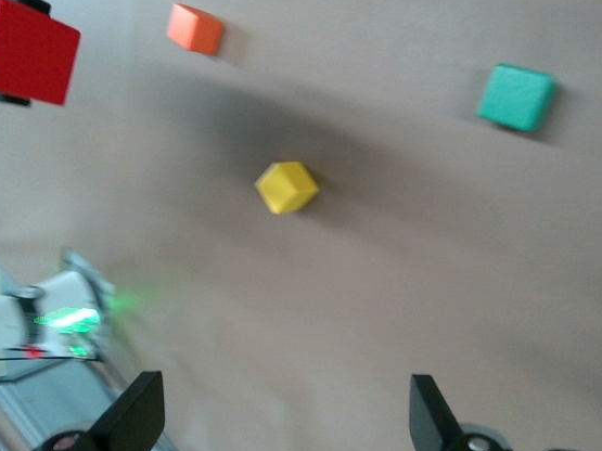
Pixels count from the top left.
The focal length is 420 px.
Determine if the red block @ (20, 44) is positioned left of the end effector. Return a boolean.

true

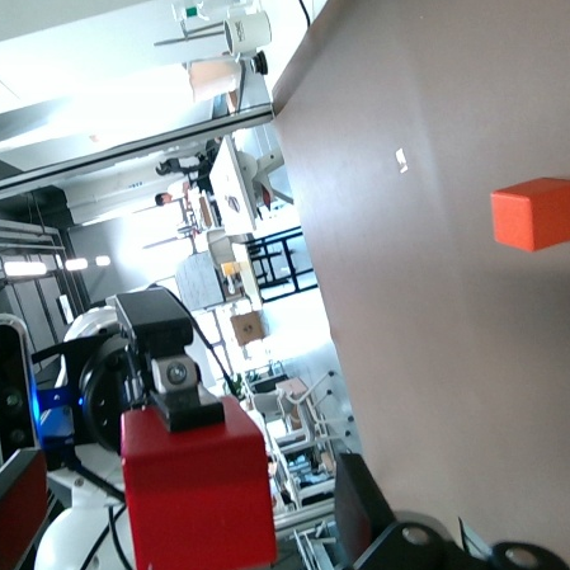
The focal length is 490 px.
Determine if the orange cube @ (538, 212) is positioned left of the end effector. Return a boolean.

false

